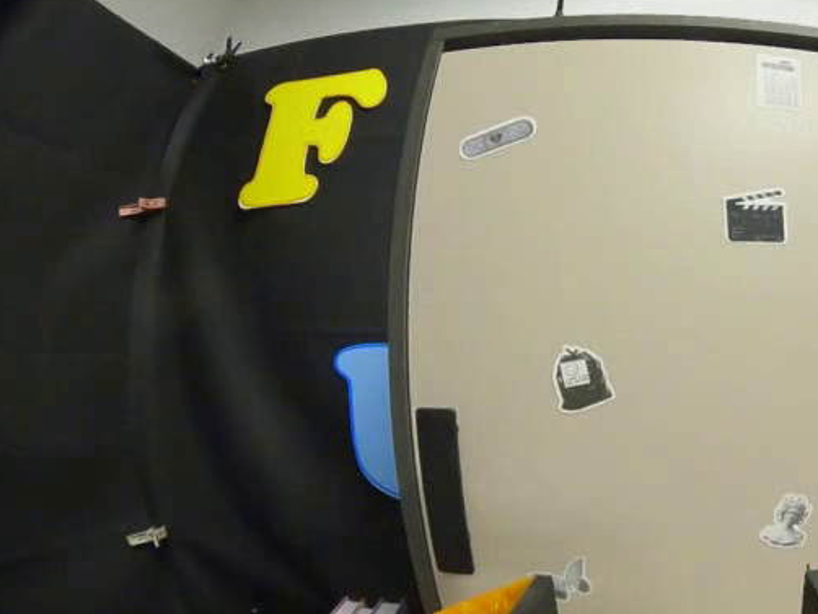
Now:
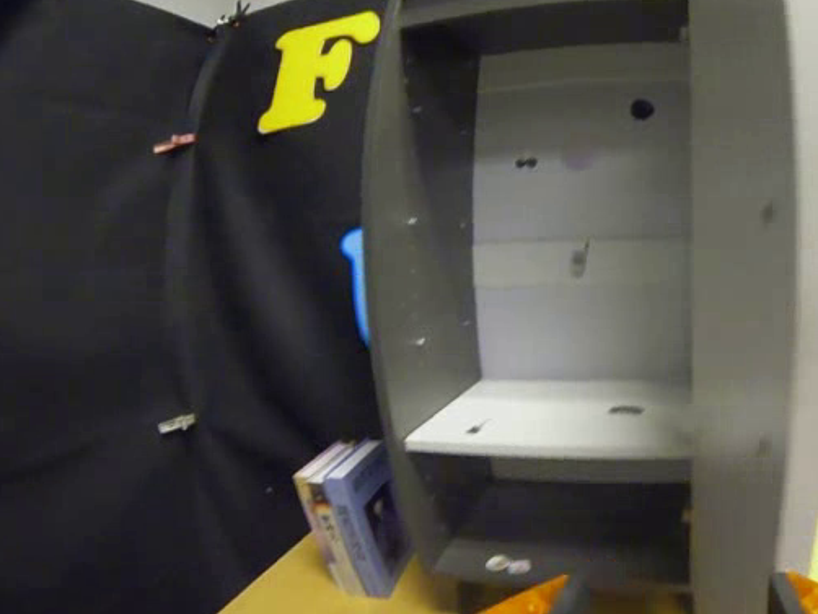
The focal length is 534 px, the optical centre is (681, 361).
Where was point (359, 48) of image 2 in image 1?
[362, 112]
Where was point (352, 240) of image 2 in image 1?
[354, 354]
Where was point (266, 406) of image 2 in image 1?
[248, 529]
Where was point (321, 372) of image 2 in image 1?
[312, 500]
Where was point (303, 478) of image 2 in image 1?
out of view
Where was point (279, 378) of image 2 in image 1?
[266, 500]
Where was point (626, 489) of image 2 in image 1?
out of view
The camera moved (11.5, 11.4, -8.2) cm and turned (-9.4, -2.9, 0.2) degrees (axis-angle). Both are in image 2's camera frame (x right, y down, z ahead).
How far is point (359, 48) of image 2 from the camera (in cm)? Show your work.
Match in image 1: (362, 112)
Lens distortion: too large to triangulate
Estimated depth ≈ 69.4 cm
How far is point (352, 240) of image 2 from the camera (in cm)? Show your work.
Match in image 1: (354, 354)
Lens distortion: too large to triangulate
Estimated depth ≈ 79.5 cm
